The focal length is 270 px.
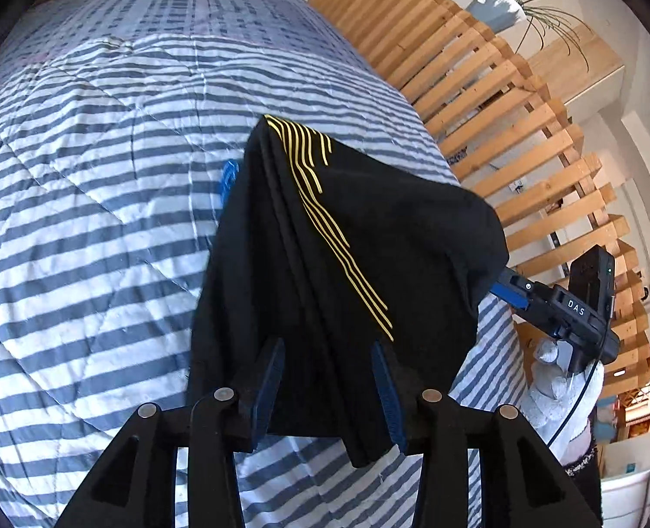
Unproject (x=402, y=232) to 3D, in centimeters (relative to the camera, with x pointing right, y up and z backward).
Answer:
(6.5, 2.6, -21.6)

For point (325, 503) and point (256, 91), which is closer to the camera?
point (325, 503)

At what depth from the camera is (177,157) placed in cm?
18.7

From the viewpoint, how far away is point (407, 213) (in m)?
0.214

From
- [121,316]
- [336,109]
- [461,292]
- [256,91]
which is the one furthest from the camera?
[336,109]

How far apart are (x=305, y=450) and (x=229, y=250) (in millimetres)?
146

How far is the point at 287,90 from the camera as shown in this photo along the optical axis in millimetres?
297

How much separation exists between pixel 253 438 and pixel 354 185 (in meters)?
0.186

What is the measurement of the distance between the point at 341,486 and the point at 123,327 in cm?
19.7

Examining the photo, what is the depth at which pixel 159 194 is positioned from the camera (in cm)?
17.0

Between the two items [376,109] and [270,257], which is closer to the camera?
[270,257]

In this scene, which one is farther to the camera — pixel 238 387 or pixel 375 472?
pixel 375 472

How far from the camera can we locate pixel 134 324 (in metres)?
0.134

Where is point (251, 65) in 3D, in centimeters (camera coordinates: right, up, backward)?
(-10.1, 27.6, -28.5)

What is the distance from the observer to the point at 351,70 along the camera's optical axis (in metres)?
0.435

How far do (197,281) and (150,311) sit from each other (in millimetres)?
39

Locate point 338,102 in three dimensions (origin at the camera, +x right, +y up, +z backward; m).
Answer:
(0.020, 0.240, -0.345)

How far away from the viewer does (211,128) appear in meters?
0.215

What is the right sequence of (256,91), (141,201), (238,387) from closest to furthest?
(238,387) < (141,201) < (256,91)

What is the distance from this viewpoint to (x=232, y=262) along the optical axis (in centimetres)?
15.1

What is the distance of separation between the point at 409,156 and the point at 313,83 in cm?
18.7

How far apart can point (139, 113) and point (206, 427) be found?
0.267m

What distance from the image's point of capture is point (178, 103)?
0.205m
